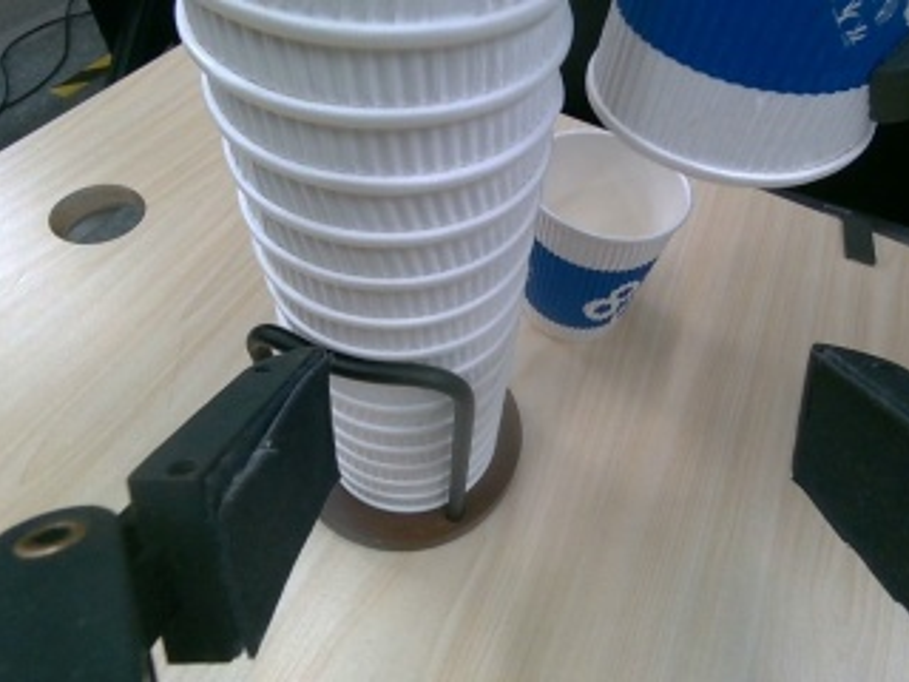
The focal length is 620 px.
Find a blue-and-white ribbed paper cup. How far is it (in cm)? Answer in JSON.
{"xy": [725, 78], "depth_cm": 13.8}
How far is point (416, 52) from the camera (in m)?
0.098
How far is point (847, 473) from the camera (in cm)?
7.4
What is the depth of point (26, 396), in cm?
28.1
